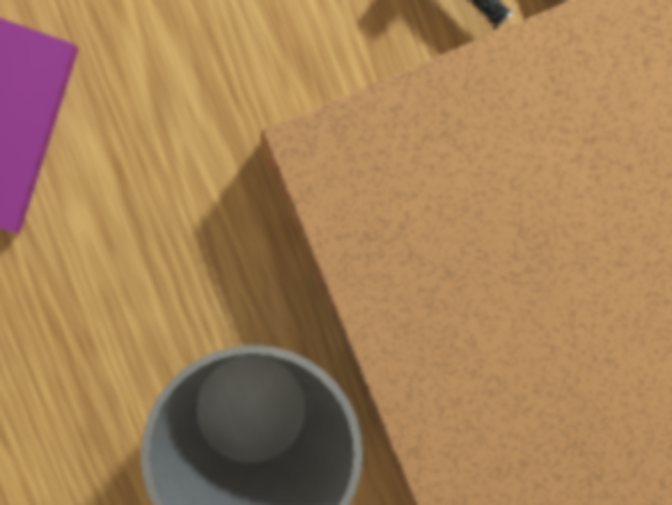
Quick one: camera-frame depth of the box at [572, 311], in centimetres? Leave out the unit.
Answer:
31.9
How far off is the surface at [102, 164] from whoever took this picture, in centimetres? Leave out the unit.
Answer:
33.2
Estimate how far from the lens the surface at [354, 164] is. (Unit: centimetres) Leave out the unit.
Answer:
30.7
